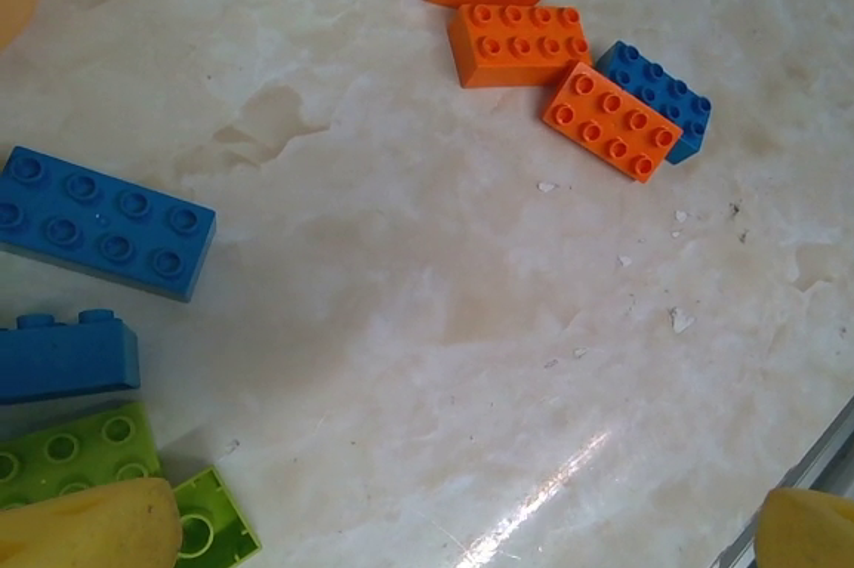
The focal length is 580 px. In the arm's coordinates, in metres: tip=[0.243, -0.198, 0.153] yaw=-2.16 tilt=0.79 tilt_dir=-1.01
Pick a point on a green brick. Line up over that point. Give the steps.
Green brick: pixel (107, 447)
Spot straight below the gripper: (324, 477)
Error right in the image ~ -0.072 m
Error up in the image ~ 0.009 m
Image right, in the arm's axes = (cos(yaw), sin(yaw)) = (cos(-2.16), sin(-2.16)) = (-0.556, -0.831)
Image up, in the arm's axes = (-sin(yaw), cos(yaw)) = (0.831, -0.556)
Move = error right * image right + error up * image up = -0.072 * (-0.556, -0.831) + 0.009 * (0.831, -0.556) = (0.048, 0.055) m
Goal = tip + move = (0.243, -0.198) + (0.048, 0.055) = (0.291, -0.143) m
Distance to move = sqrt(0.048**2 + 0.055**2) = 0.073 m
Lined up already (within 0.02 m)? 0.073 >= 0.02, so no
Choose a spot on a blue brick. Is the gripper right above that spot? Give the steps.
Blue brick: pixel (51, 358)
Spot straight below the gripper: (324, 477)
Error right in the image ~ -0.087 m
Error up in the image ~ 0.035 m
Image right, in the arm's axes = (cos(yaw), sin(yaw)) = (cos(-2.16), sin(-2.16)) = (-0.556, -0.831)
Image up, in the arm's axes = (-sin(yaw), cos(yaw)) = (0.831, -0.556)
Move = error right * image right + error up * image up = -0.087 * (-0.556, -0.831) + 0.035 * (0.831, -0.556) = (0.077, 0.053) m
Goal = tip + move = (0.243, -0.198) + (0.077, 0.053) = (0.320, -0.145) m
Distance to move = sqrt(0.077**2 + 0.053**2) = 0.093 m
Lined up (within 0.02 m)? 0.093 >= 0.02, so no
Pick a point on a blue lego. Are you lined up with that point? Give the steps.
Blue lego: pixel (83, 221)
Spot straight below the gripper: (324, 477)
Error right in the image ~ -0.088 m
Error up in the image ~ 0.082 m
Image right, in the arm's axes = (cos(yaw), sin(yaw)) = (cos(-2.16), sin(-2.16)) = (-0.556, -0.831)
Image up, in the arm's axes = (-sin(yaw), cos(yaw)) = (0.831, -0.556)
Move = error right * image right + error up * image up = -0.088 * (-0.556, -0.831) + 0.082 * (0.831, -0.556) = (0.117, 0.028) m
Goal = tip + move = (0.243, -0.198) + (0.117, 0.028) = (0.360, -0.170) m
Distance to move = sqrt(0.117**2 + 0.028**2) = 0.120 m
Lined up (within 0.02 m)? 0.120 >= 0.02, so no
